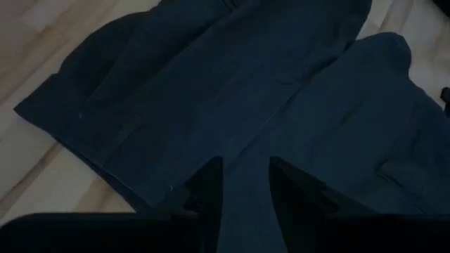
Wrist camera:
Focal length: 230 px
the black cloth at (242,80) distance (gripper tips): 19 centimetres
